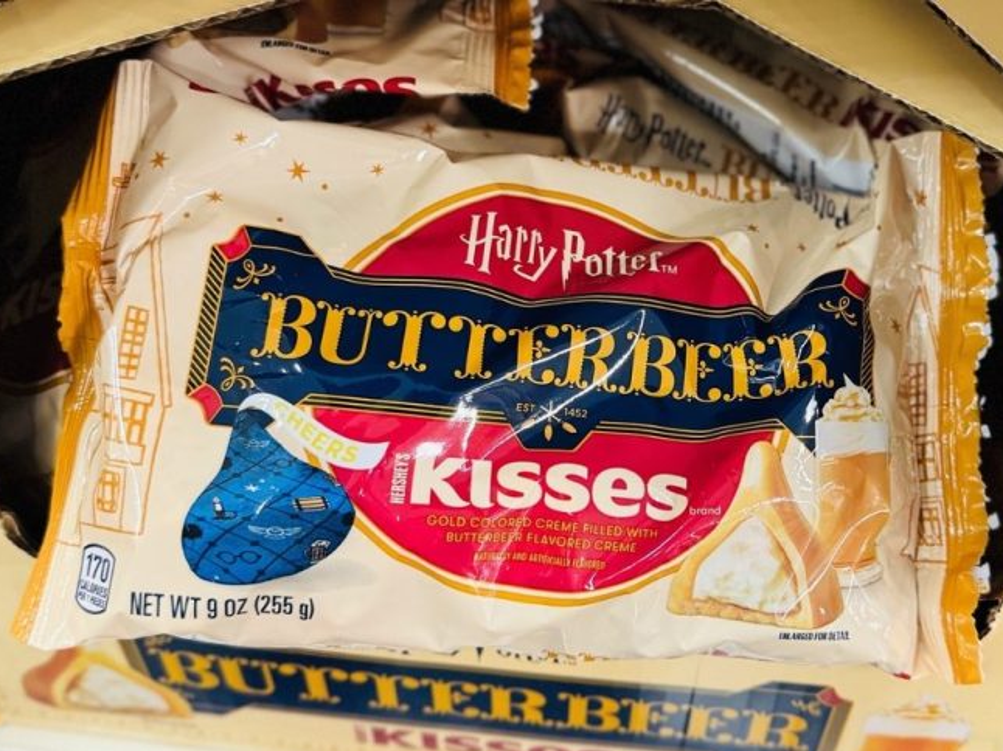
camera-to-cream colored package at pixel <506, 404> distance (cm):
44.8
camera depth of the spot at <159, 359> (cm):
44.2
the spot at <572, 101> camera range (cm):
54.2
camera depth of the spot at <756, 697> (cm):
52.5
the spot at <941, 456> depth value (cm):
46.7
